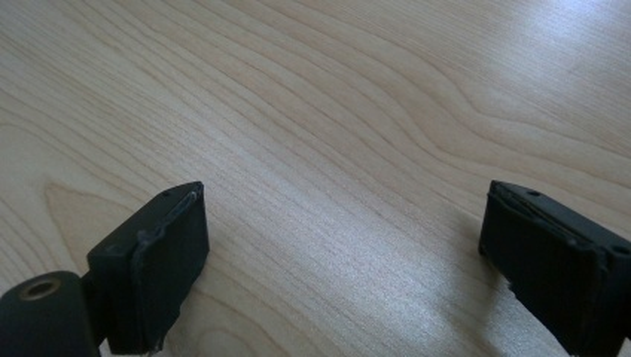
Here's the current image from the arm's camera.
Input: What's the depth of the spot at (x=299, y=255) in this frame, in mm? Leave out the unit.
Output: 100
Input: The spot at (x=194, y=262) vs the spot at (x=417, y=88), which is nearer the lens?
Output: spot at (x=194, y=262)
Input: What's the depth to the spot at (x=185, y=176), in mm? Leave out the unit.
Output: 113
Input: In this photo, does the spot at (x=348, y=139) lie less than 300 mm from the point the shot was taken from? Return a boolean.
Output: True
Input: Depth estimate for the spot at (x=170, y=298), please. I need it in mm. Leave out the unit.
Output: 67
